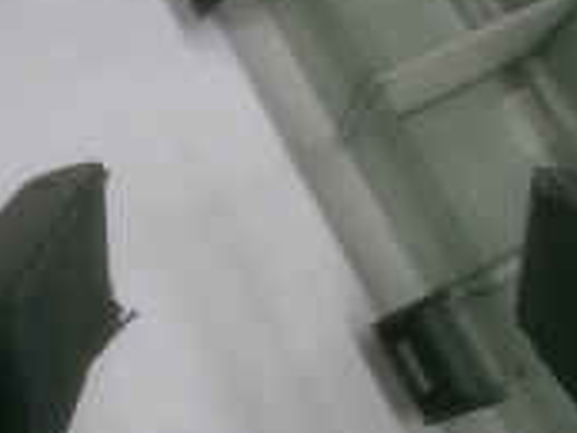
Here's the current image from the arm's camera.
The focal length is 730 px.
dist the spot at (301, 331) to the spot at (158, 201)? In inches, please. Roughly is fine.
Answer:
2 inches or so.
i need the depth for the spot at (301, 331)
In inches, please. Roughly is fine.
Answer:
7 inches from the camera.
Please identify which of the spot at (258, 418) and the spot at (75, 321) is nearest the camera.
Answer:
The nearer one is the spot at (75, 321).
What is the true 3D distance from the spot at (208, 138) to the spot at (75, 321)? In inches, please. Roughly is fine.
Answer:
It comes to 4 inches.
